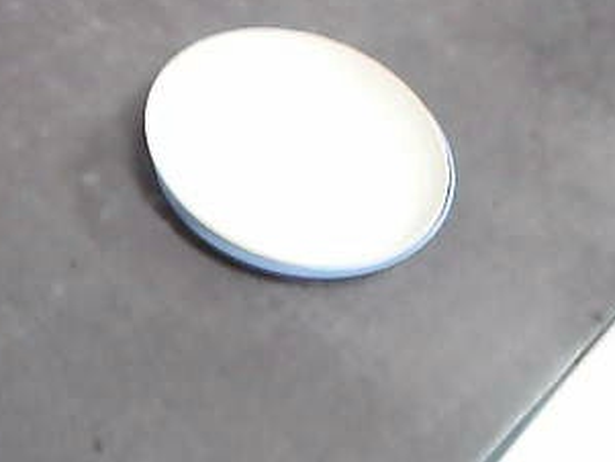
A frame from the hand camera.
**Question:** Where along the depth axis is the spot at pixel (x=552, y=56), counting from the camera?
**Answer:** Looks like 744 millimetres.

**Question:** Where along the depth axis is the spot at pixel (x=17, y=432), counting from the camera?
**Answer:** Looks like 482 millimetres.

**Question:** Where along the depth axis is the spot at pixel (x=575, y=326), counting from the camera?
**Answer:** Looks like 583 millimetres.

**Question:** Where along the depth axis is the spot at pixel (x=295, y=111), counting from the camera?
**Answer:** Looks like 644 millimetres.

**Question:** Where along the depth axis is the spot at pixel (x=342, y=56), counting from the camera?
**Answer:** Looks like 666 millimetres.

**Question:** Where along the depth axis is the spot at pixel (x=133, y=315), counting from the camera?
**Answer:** Looks like 537 millimetres.

